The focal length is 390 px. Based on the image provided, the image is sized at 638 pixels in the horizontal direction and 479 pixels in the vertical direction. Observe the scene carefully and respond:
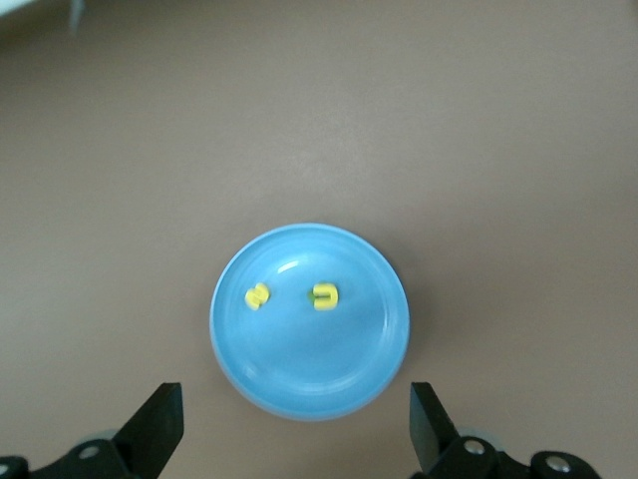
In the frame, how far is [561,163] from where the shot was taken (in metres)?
0.38

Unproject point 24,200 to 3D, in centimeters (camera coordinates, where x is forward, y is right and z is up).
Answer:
(40.8, -31.8, 4.7)

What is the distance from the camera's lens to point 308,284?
15.69 inches

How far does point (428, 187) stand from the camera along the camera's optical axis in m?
0.39

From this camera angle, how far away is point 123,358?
42.1 cm

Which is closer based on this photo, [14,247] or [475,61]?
[475,61]

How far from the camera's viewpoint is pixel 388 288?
0.38 m

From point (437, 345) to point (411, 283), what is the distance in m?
0.07

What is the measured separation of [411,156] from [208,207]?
0.21m

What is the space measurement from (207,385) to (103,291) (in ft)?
0.50

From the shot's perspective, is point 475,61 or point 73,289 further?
point 73,289

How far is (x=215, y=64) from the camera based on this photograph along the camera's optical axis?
387 millimetres

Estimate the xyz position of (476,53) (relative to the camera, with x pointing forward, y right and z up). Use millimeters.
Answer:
(377, 151, 187)

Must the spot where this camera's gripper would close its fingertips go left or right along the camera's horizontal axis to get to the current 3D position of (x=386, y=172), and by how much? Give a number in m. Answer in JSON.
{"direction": "right", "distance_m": 0.075}

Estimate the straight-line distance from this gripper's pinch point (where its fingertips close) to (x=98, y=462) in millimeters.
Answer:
81

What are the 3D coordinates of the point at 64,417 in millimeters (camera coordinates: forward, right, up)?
(430, -289, -195)

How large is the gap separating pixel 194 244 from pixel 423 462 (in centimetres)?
33.1

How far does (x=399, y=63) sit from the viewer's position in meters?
0.38

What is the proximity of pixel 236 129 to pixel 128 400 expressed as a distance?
31.9 centimetres

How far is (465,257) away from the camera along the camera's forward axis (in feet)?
1.30

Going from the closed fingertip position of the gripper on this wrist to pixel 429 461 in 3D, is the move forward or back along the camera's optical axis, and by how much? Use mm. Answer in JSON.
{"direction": "back", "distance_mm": 44}

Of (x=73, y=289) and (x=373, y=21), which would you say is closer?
(x=373, y=21)

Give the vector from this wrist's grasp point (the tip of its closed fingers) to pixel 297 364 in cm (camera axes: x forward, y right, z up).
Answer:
(24.2, -1.6, -6.5)

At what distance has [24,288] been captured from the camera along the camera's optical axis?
41.7 cm

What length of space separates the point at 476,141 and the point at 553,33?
0.12 metres
